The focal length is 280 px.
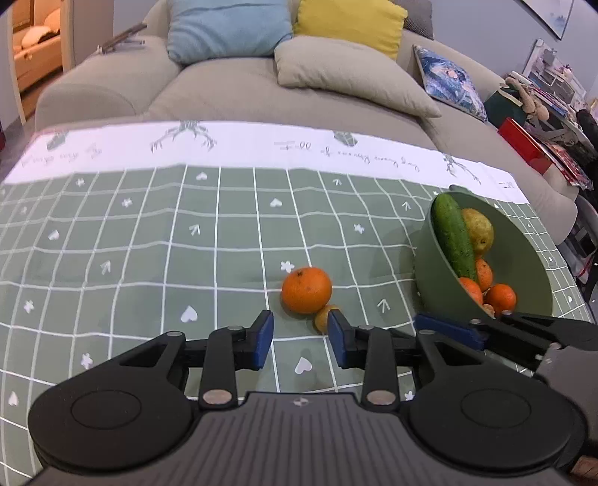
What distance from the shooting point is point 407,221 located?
36.2 centimetres

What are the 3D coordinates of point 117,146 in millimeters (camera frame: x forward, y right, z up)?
(360, -299, 169)

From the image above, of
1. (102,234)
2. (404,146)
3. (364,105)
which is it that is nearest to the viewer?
(102,234)

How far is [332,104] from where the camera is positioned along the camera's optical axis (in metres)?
0.579

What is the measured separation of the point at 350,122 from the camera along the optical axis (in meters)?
0.549

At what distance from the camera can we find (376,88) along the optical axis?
59.8 centimetres

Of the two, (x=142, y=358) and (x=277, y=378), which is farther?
(x=277, y=378)

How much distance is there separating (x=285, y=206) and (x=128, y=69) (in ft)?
1.943

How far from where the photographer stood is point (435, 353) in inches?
3.08

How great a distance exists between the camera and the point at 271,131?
458mm

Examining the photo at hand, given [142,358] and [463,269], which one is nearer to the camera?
[142,358]

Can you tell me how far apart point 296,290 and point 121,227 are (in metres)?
0.210

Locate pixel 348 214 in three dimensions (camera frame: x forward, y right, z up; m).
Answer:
(0.345, 0.059, 0.045)

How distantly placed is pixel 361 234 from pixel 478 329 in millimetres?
198

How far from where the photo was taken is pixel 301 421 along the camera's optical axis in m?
0.054

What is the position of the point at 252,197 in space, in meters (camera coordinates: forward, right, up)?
(0.336, -0.059, 0.065)

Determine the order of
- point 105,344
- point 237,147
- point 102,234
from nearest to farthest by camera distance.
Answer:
point 105,344
point 102,234
point 237,147

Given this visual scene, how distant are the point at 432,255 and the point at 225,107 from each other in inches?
18.97

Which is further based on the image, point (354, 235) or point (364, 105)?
point (364, 105)

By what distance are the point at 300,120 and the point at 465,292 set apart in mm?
449

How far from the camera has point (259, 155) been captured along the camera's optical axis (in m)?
0.402

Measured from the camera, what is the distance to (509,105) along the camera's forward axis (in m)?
0.876

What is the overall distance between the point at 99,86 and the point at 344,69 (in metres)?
0.586
